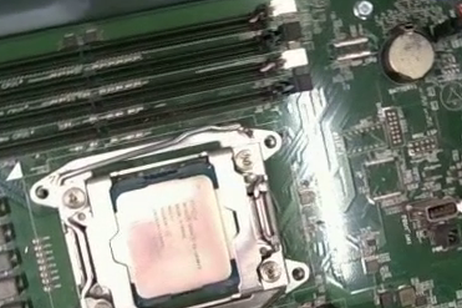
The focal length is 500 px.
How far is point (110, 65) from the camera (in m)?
0.197
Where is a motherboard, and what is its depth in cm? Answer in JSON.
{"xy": [42, 213], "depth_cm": 19.6}
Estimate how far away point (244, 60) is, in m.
0.202
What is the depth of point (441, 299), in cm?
21.4
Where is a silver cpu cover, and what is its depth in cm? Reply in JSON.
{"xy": [172, 233], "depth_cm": 19.3}
